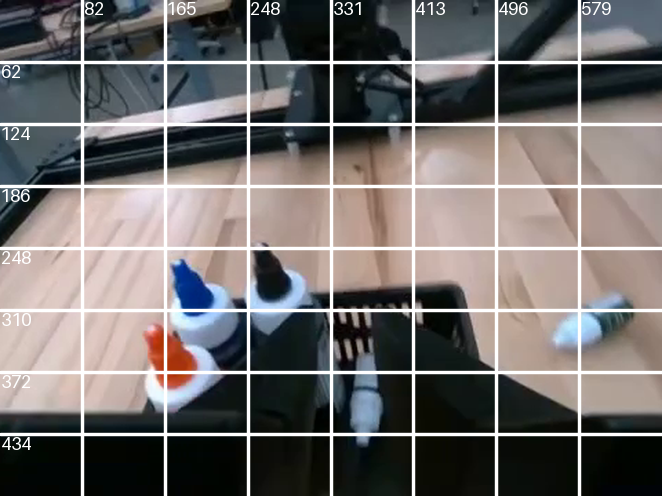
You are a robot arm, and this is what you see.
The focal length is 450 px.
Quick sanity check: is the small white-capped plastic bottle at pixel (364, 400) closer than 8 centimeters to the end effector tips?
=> No
